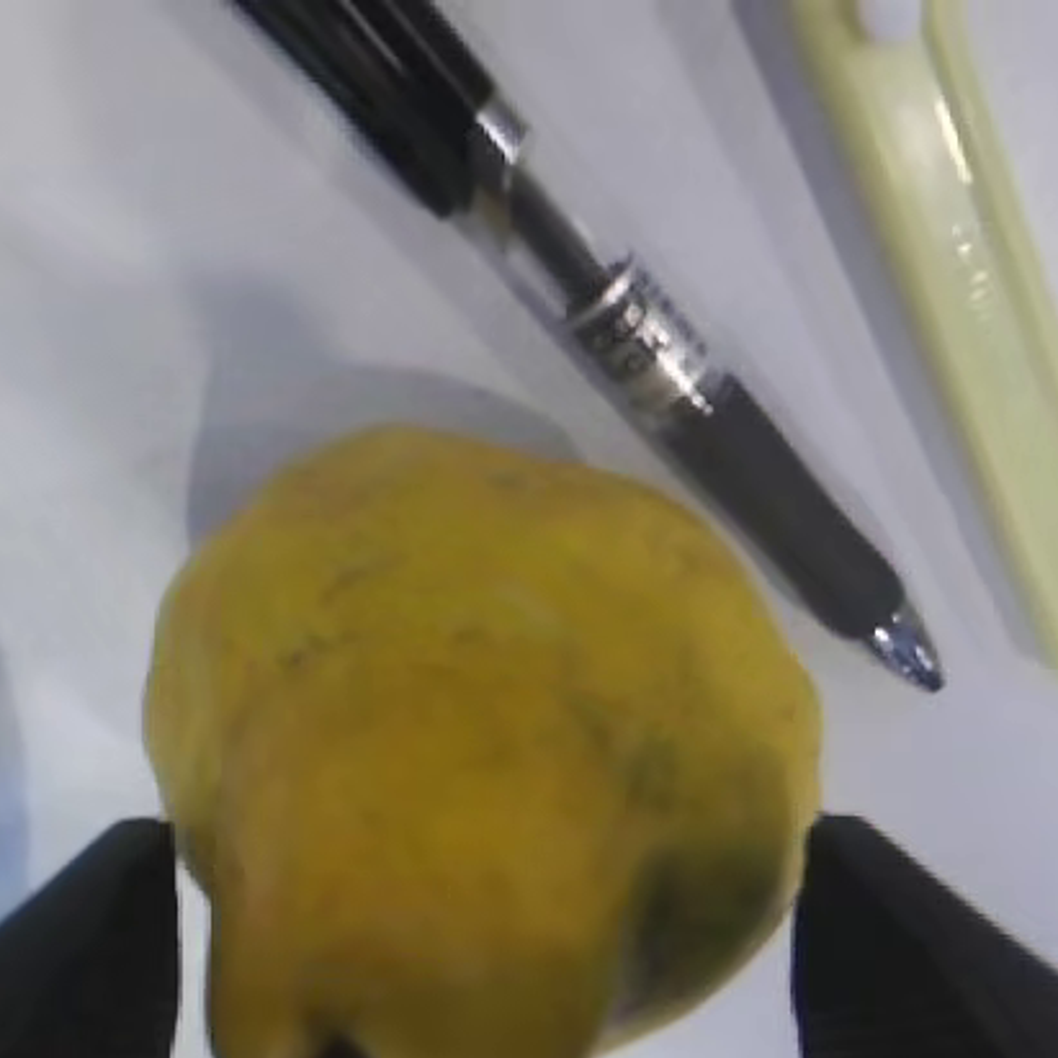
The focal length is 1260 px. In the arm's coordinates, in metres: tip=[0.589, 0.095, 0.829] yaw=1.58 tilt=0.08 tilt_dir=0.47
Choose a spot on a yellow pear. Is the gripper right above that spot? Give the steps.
Yellow pear: pixel (482, 714)
Spot straight below the gripper: (489, 909)
Offset right in the image ≈ -0.001 m
Offset up in the image ≈ 0.025 m
Image right, in the arm's axes = (cos(yaw), sin(yaw)) = (cos(1.58), sin(1.58)) = (-0.009, 1.000)
Image up, in the arm's axes = (-sin(yaw), cos(yaw)) = (-1.000, -0.009)
Move = offset right * image right + offset up * image up = -0.001 * (-0.009, 1.000) + 0.025 * (-1.000, -0.009) = (-0.025, -0.001) m
Target = tip + move = (0.589, 0.095) + (-0.025, -0.001) = (0.564, 0.094) m
Length of the move = sqrt((-0.025)^2 + (-0.001)^2) = 0.025 m
Lined up (within 0.02 m)? 0.025 >= 0.02, so no
